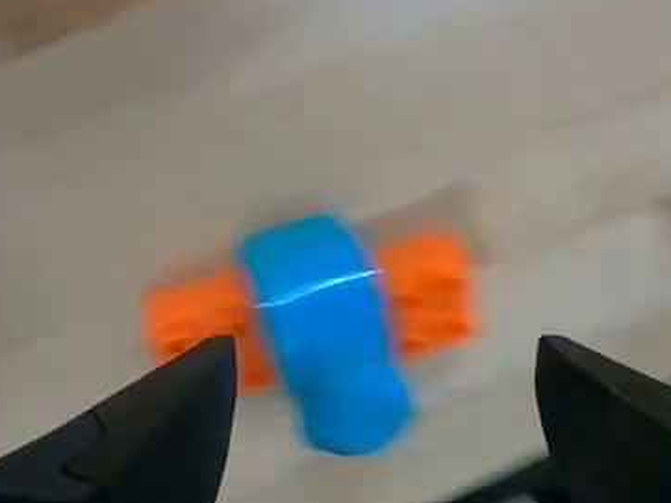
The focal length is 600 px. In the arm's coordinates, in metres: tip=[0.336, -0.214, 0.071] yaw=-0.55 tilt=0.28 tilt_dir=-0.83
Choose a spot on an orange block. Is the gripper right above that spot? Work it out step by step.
Orange block: at (191, 310)
Going straight down, the gripper lands at: (315, 240)
Offset right in the picture ≈ -0.035 m
Offset up in the picture ≈ -0.020 m
Picture right, in the arm's axes = (cos(yaw), sin(yaw)) = (cos(-0.55), sin(-0.55)) = (0.853, -0.523)
Picture up, in the arm's axes = (-sin(yaw), cos(yaw)) = (0.523, 0.853)
Move = offset right × picture right + offset up × picture up = -0.035 × (0.853, -0.523) + (-0.020) × (0.523, 0.853) = (-0.040, 0.001) m
Goal = tip + move = (0.336, -0.214) + (-0.040, 0.001) = (0.296, -0.213) m
Distance to move = √((-0.040)² + 0.001²) = 0.040 m
Lined up (within 0.02 m)? 0.040 ≥ 0.02, so no
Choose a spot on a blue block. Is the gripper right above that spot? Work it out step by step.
Blue block: at (325, 331)
Going straight down, the gripper lands at: (315, 240)
Offset right in the picture ≈ -0.001 m
Offset up in the picture ≈ -0.019 m
Picture right, in the arm's axes = (cos(yaw), sin(yaw)) = (cos(-0.55), sin(-0.55)) = (0.853, -0.523)
Picture up, in the arm's axes = (-sin(yaw), cos(yaw)) = (0.523, 0.853)
Move = offset right × picture right + offset up × picture up = -0.001 × (0.853, -0.523) + (-0.019) × (0.523, 0.853) = (-0.011, -0.016) m
Goal = tip + move = (0.336, -0.214) + (-0.011, -0.016) = (0.325, -0.230) m
Distance to move = √((-0.011)² + (-0.016)²) = 0.019 m
Lined up (within 0.02 m)? 0.019 < 0.02, so yes
